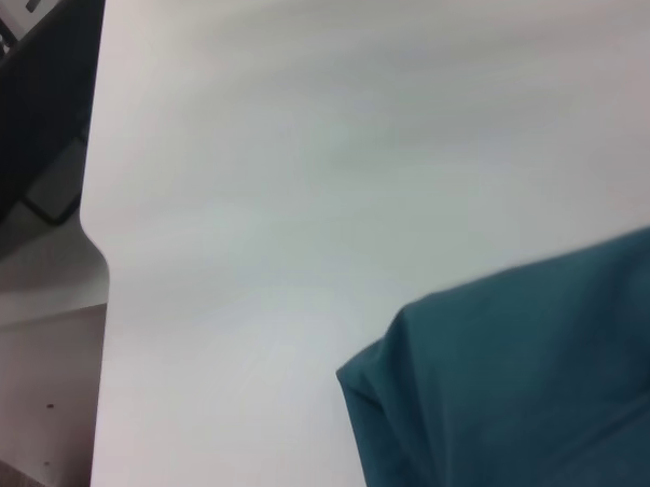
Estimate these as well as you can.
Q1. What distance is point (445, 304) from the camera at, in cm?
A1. Roughly 31.9 cm from the viewpoint.

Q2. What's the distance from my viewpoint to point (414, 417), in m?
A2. 0.290 m.

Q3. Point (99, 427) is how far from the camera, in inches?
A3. It's 13.0 in away.

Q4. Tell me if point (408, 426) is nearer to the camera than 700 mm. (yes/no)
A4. Yes.

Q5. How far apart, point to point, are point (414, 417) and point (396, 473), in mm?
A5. Approximately 26 mm.

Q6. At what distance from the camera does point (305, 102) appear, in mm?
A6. Approximately 450 mm.

